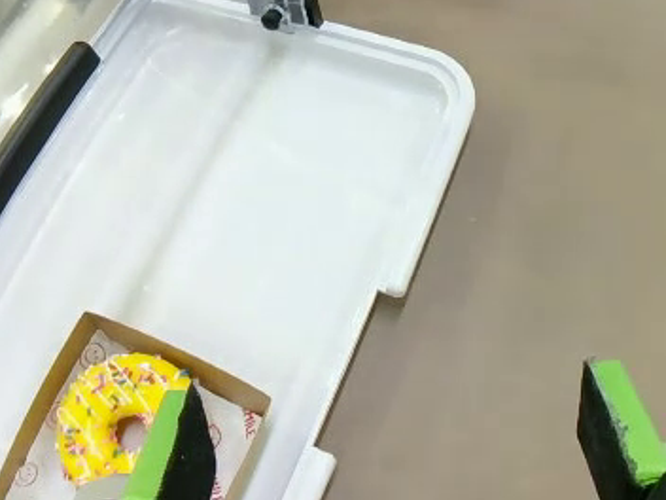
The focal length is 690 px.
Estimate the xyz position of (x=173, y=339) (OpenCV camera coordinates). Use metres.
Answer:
(-0.100, 0.057, 0.420)

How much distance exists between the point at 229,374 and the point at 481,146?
0.751 ft

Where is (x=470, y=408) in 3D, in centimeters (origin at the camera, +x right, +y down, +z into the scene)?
(8.0, 9.4, 39.2)

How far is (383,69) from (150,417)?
282mm

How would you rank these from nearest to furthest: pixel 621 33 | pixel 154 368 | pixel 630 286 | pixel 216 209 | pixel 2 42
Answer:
pixel 2 42, pixel 154 368, pixel 630 286, pixel 216 209, pixel 621 33

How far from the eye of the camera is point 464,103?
445mm

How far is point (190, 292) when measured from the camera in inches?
17.01

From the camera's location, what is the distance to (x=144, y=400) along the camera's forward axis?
370 mm

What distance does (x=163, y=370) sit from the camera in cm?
37.9

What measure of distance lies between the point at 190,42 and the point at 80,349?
0.844 ft

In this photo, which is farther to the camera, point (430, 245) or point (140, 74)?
point (140, 74)

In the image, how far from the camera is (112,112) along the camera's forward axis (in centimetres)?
49.8

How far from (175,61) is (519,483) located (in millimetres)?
390

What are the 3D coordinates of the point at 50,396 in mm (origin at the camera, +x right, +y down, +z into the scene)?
(-171, 91, 386)

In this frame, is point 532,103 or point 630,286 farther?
point 532,103

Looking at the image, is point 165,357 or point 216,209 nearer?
point 165,357

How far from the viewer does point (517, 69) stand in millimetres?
485

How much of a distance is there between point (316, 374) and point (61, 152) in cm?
25.8

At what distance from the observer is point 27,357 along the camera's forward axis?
0.424m

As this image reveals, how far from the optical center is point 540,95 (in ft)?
1.558

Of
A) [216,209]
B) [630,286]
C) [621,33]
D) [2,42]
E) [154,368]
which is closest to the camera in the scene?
[2,42]

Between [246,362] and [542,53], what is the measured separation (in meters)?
0.313

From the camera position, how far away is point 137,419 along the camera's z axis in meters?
0.379
